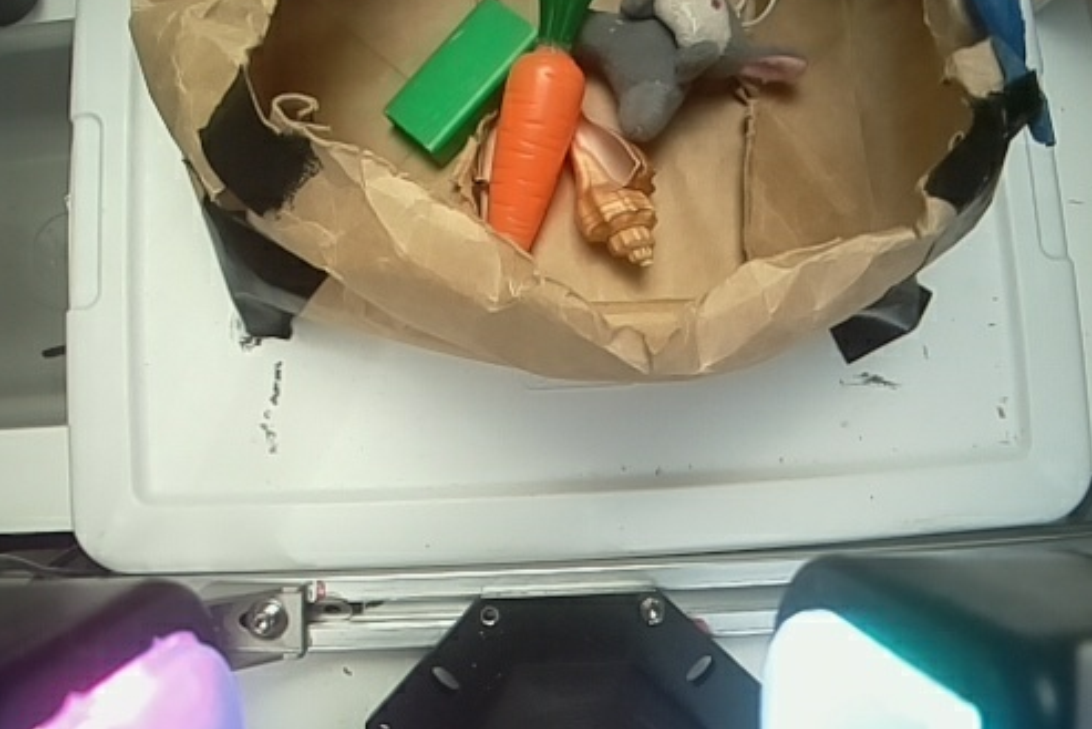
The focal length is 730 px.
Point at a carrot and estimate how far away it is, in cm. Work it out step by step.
Position in the image: (543, 96)
Opposite edges: (506, 94), (579, 112)
Size in the image = sqrt((579 - 506)^2 + (112 - 94)^2) = 75 px
Real size ≈ 2.7 cm
Distance from the camera = focal length * real size / size in the image = 730 * 2.7 / 75 = 26.3 cm
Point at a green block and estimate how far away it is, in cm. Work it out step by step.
Position in the image: (435, 111)
Opposite edges: (414, 138), (517, 16)
Size in the image = sqrt((517 - 414)^2 + (138 - 16)^2) = 160 px
Real size ≈ 5.9 cm
Distance from the camera = focal length * real size / size in the image = 730 * 5.9 / 160 = 26.9 cm
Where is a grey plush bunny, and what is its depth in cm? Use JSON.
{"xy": [676, 34], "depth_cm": 25.5}
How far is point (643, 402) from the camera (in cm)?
28.1
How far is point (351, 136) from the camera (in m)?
0.289
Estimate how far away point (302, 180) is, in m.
0.173
